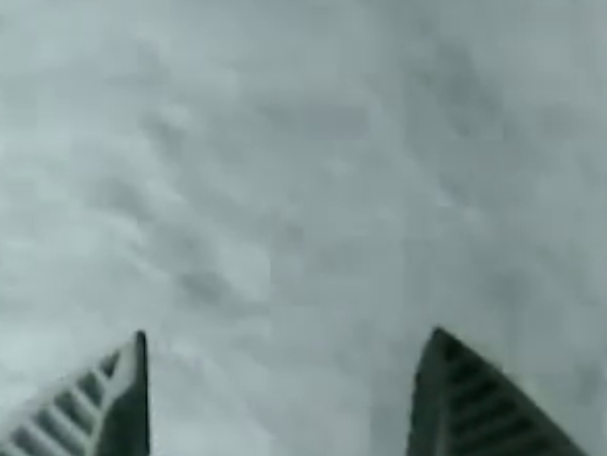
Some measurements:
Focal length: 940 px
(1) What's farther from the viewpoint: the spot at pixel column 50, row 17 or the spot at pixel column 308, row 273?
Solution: spot at pixel column 308, row 273
